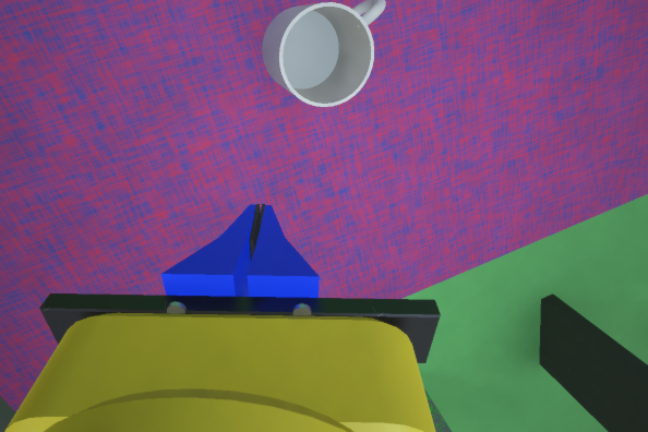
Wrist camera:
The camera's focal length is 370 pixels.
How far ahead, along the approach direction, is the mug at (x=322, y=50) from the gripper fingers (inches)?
I'd say 11.2 in.
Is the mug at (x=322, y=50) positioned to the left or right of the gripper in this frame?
Right, I think.
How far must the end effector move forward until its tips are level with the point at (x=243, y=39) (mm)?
About 267 mm along the axis.
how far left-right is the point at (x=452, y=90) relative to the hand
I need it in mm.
199 mm to the right to line up with the point at (x=452, y=90).
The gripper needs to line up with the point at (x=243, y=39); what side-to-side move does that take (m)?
About 0.044 m to the left.
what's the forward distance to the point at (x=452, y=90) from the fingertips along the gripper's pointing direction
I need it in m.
Something like 0.325 m.
